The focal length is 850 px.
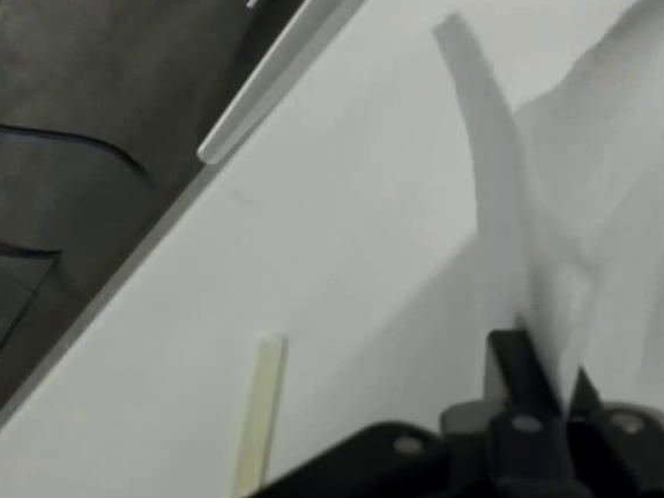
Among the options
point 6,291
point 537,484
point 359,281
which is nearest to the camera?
point 537,484

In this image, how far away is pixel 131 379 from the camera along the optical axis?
1.082 ft

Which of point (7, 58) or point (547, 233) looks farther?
point (7, 58)

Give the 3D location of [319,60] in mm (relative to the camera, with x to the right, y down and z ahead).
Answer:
(-4, -62, 285)

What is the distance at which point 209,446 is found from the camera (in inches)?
13.47

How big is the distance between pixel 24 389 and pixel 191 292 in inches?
3.49

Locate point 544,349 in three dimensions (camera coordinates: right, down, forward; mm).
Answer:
(39, 19, 154)

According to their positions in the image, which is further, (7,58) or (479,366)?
(7,58)

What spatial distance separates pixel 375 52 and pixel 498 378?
0.160m

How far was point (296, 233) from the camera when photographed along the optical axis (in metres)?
0.306

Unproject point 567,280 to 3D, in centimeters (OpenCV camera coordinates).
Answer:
(4.3, 0.6, 15.2)

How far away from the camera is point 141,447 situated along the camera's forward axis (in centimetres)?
34.2

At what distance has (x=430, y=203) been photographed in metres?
0.300

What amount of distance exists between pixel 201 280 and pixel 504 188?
175mm

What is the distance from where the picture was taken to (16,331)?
1.296 meters

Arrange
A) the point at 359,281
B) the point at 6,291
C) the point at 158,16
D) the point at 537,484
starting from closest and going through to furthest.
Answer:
the point at 537,484 → the point at 359,281 → the point at 158,16 → the point at 6,291

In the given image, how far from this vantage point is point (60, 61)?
44.74 inches

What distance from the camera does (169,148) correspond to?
1.185m

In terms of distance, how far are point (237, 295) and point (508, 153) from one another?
0.573 ft

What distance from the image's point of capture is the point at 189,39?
1129mm

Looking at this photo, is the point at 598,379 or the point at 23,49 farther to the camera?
the point at 23,49

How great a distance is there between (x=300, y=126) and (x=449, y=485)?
191 mm
